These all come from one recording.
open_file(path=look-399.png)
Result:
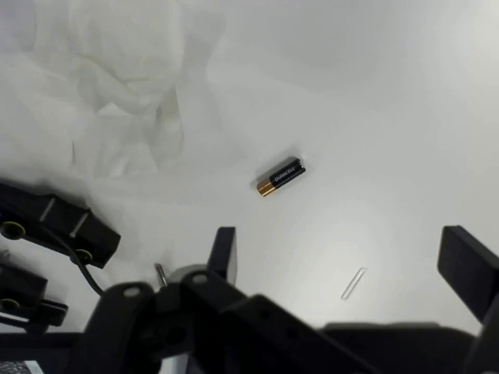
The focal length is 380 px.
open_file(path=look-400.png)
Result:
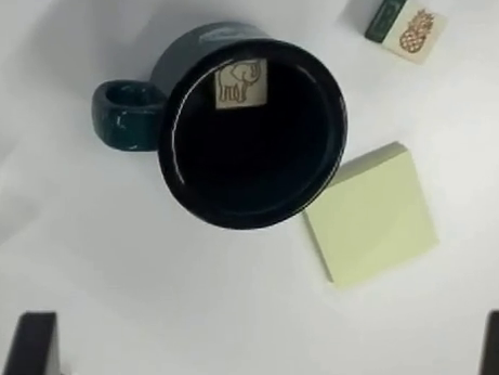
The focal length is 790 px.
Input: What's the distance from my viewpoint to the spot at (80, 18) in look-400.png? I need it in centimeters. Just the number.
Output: 47.5
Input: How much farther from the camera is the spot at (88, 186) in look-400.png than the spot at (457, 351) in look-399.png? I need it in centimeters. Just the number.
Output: 43.2
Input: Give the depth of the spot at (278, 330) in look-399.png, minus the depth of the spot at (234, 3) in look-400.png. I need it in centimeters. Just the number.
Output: -40.8
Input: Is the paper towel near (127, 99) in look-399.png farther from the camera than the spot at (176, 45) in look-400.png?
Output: no
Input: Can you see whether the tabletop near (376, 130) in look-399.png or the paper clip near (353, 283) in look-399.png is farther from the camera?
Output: paper clip
